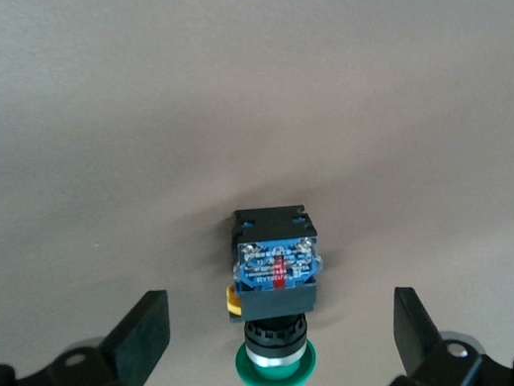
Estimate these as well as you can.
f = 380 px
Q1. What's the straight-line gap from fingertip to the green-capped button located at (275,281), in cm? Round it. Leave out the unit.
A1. 1

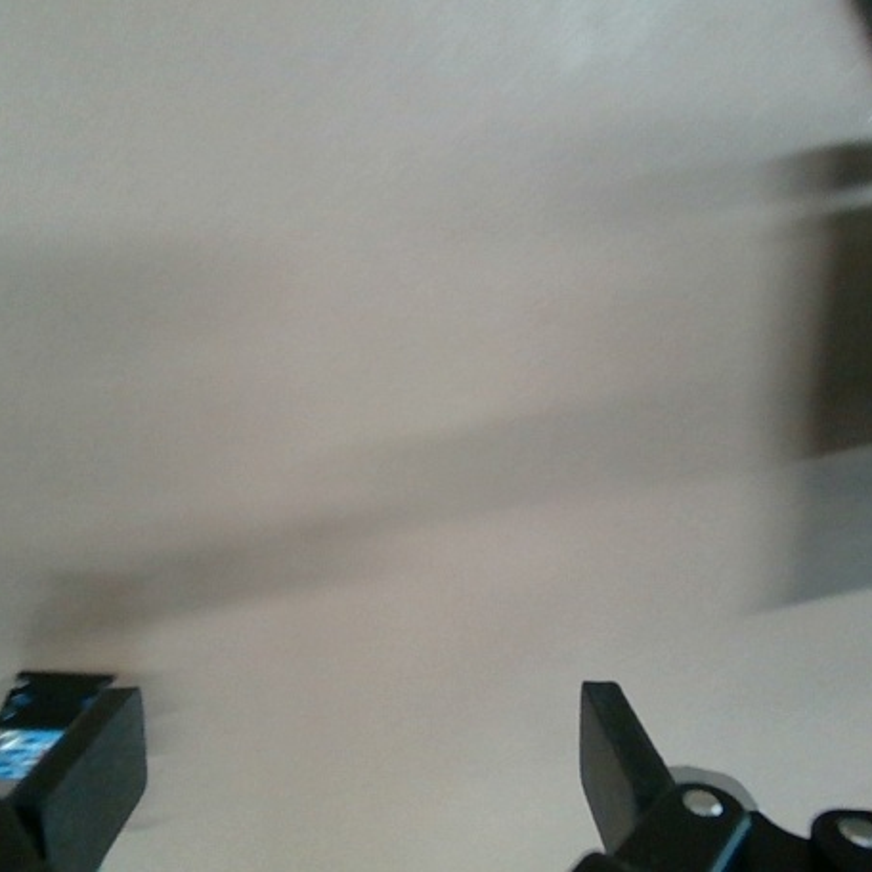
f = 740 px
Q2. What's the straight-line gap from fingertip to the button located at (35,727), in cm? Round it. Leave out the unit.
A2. 14

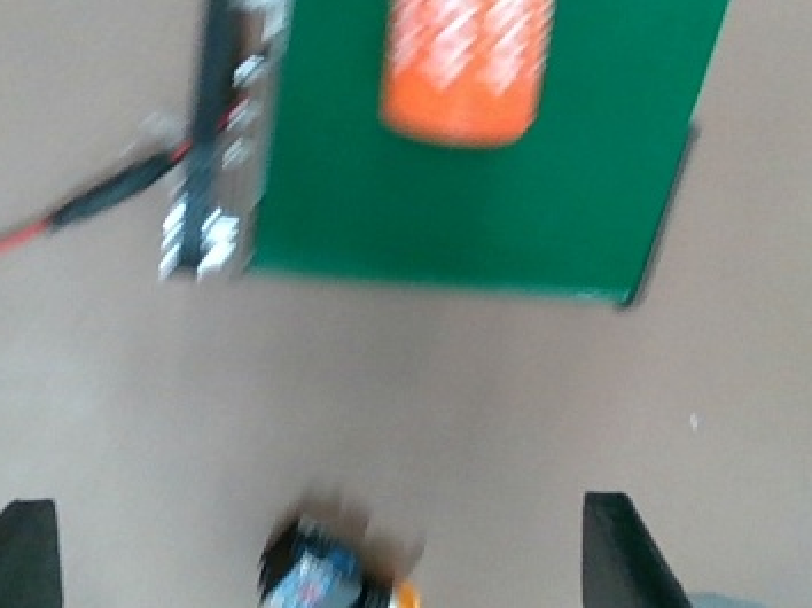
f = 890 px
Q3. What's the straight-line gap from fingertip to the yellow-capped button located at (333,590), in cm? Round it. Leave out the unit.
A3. 29

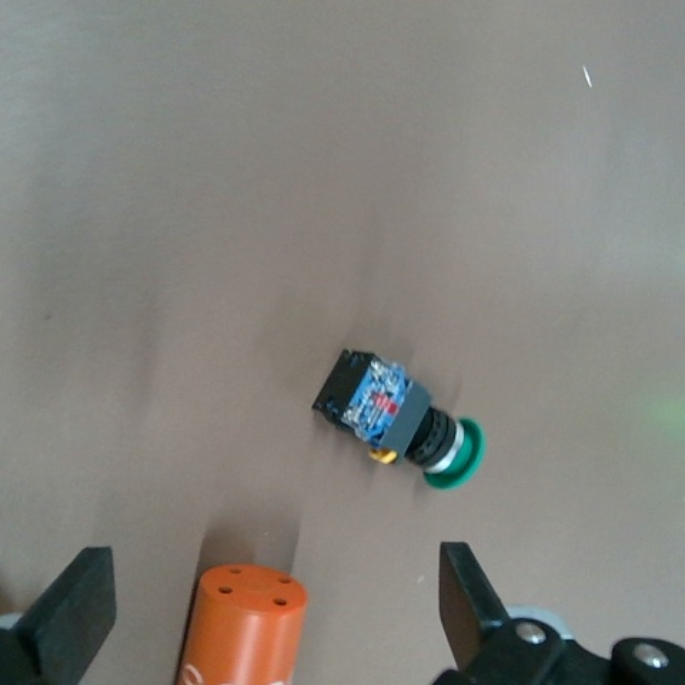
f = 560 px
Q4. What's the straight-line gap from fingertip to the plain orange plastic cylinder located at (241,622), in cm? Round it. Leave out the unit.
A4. 6

